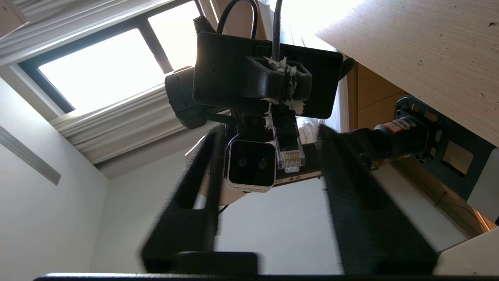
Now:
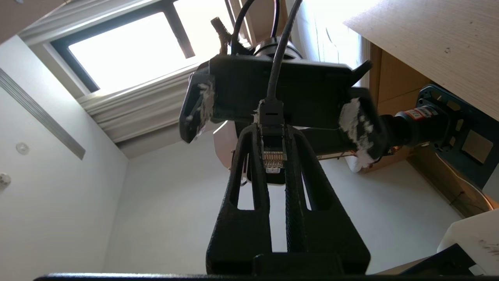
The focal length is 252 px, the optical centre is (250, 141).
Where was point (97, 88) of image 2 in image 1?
[72, 108]
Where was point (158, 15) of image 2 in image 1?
[132, 32]
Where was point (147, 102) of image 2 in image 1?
[126, 120]
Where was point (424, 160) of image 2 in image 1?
[407, 163]
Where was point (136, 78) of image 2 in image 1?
[113, 96]
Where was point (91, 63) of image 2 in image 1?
[64, 83]
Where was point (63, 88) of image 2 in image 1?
[34, 111]
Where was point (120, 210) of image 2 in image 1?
[102, 235]
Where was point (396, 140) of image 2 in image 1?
[377, 153]
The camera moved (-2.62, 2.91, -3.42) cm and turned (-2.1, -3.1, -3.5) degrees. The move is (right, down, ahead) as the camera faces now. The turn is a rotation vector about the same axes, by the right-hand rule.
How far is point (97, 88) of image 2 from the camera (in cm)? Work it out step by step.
In image 1: (72, 108)
Lens distortion: small
With the camera's turn undone = (72, 108) rotated by (2.1, 3.1, 3.5) degrees = (93, 90)
Shift in x = 93 − 97 = -4 px, too small to triangulate
Depth by eye ≈ 269.1 cm
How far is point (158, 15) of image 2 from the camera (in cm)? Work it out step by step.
In image 1: (132, 32)
Lens distortion: small
With the camera's turn undone = (132, 32) rotated by (2.1, 3.1, 3.5) degrees = (153, 17)
Shift in x = 153 − 158 = -5 px, too small to triangulate
Depth by eye ≈ 238.6 cm
